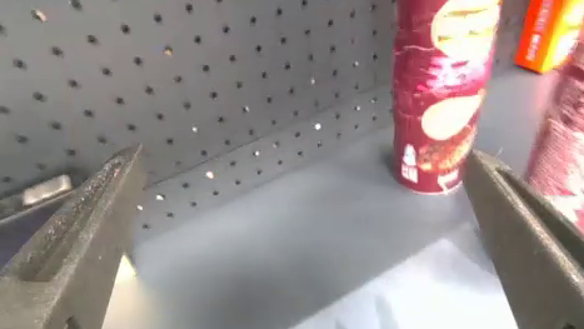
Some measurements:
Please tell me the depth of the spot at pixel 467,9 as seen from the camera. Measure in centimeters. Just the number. 28.8
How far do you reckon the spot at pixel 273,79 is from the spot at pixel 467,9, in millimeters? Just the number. 164
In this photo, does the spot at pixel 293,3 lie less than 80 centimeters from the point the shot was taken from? yes
